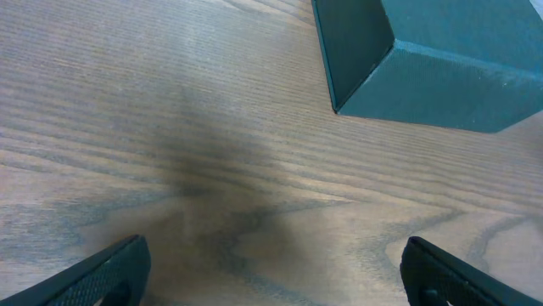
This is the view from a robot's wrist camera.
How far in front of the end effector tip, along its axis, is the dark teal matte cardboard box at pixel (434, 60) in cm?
Around 13.0 centimetres.
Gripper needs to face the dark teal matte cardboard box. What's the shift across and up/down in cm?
11.4 centimetres to the right, then 4.6 centimetres up.
